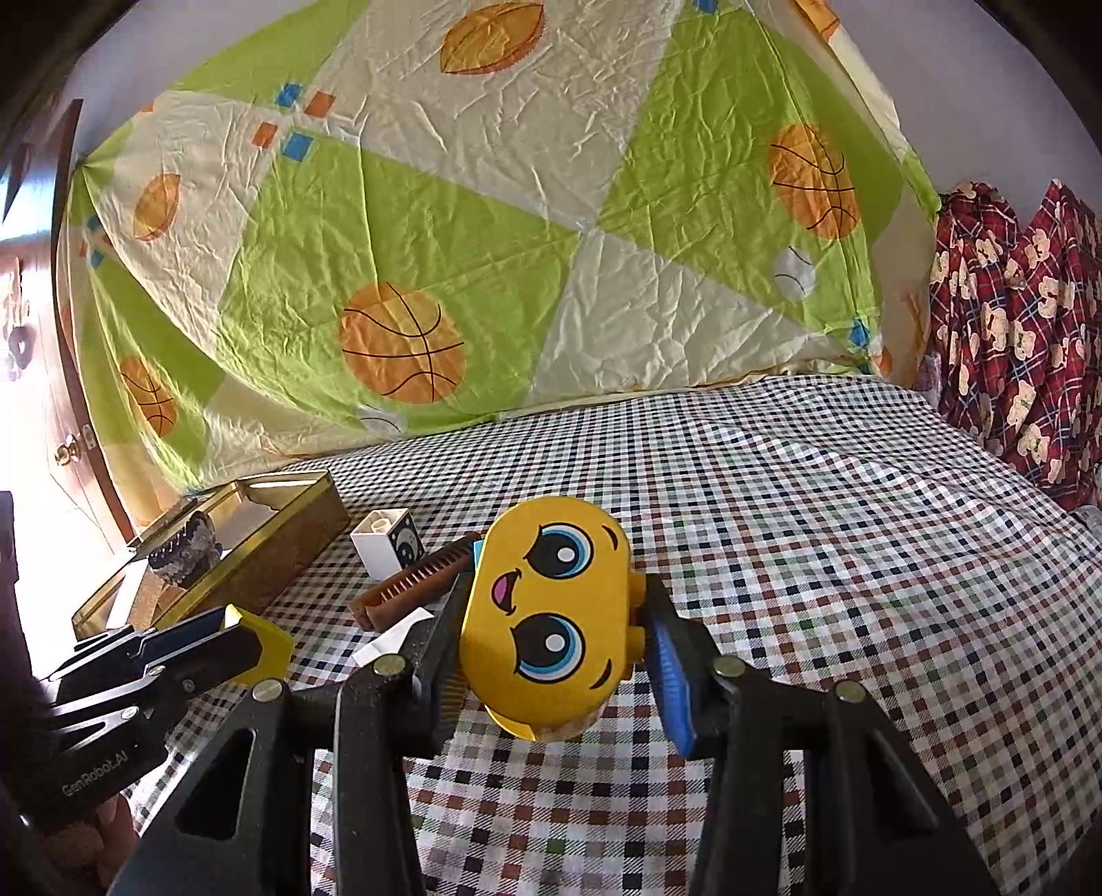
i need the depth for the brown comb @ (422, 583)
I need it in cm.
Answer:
around 23.9cm
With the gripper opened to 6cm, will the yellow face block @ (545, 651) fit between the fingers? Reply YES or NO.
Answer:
YES
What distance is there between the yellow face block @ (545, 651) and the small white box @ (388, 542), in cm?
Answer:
around 18.7cm
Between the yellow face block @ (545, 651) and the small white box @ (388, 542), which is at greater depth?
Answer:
the small white box
